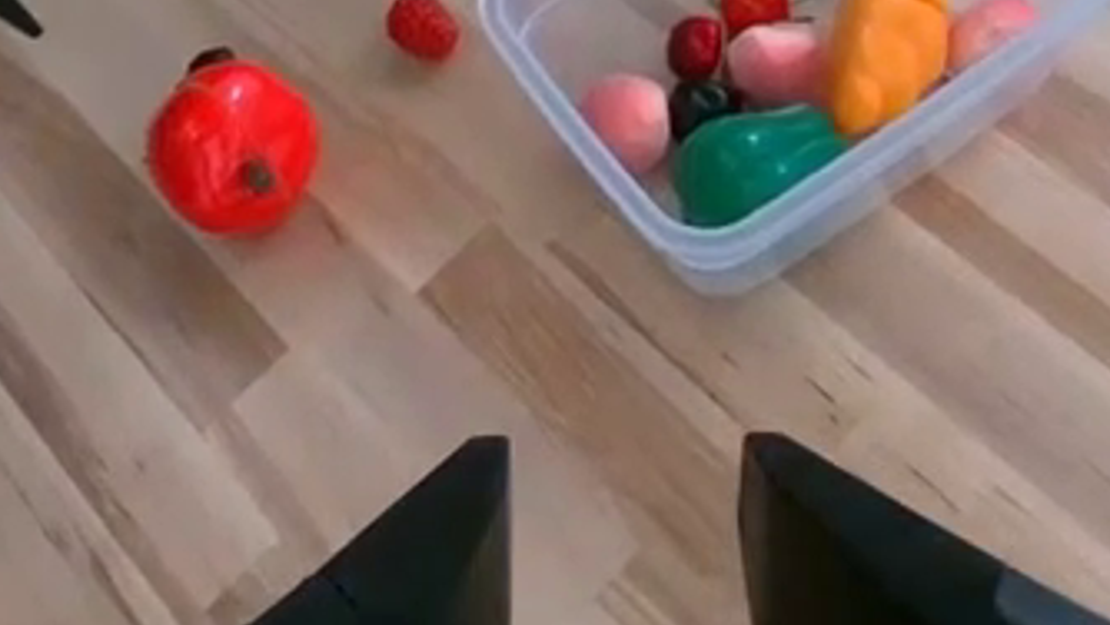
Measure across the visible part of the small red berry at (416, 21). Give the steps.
True span ≈ 2.9 cm
Edge pixels: (395, 0), (451, 56)
Span in pixels = √((451 − 395)² + (56 − 0)²) = 79 px
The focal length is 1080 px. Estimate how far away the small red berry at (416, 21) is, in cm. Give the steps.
Distance = focal length × true span / span in pixels = 1080 × 2.9 / 79 = 39.6 cm
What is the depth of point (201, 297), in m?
0.401
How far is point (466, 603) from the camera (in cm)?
7.4
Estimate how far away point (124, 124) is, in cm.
43.5
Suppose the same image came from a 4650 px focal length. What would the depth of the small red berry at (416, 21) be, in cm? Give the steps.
Distance = focal length × true span / span in pixels = 4650 × 2.9 / 79 = 170.7 cm
